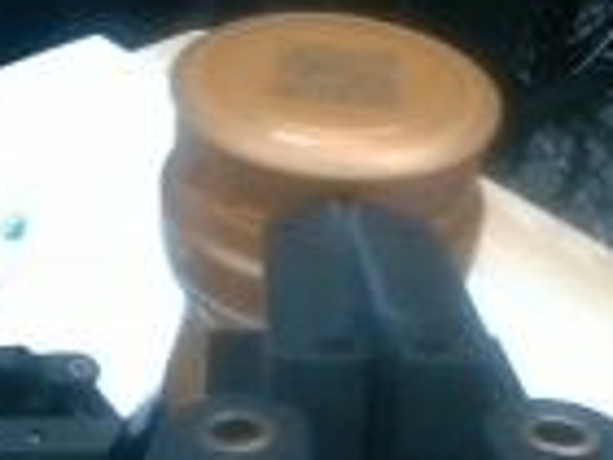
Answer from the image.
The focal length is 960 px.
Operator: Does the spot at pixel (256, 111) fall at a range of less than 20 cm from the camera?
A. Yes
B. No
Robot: A. Yes
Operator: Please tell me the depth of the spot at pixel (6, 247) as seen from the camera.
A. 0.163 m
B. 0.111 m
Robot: A. 0.163 m
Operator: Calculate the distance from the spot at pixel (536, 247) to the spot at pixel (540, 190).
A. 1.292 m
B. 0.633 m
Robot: A. 1.292 m
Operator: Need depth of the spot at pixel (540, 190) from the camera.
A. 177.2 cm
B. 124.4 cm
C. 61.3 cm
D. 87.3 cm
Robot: A. 177.2 cm
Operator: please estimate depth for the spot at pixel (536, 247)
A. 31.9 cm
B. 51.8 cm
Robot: B. 51.8 cm
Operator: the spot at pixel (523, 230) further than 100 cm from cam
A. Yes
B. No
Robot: B. No
